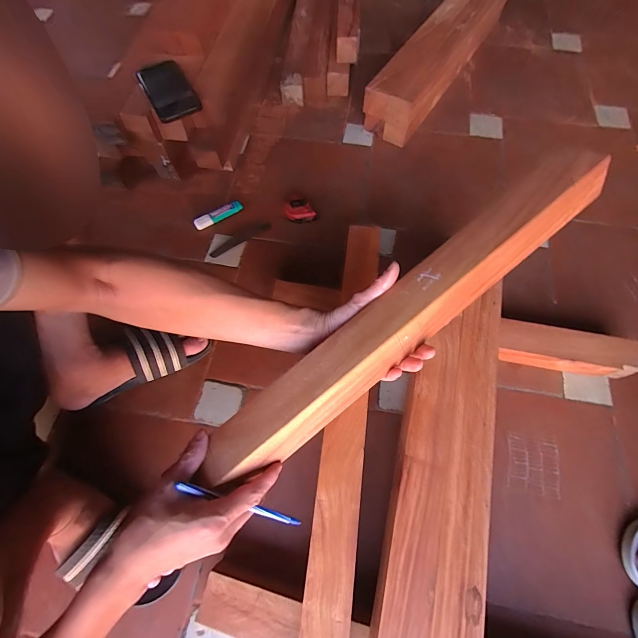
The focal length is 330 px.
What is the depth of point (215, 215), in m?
0.691
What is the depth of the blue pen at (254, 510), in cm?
33.6
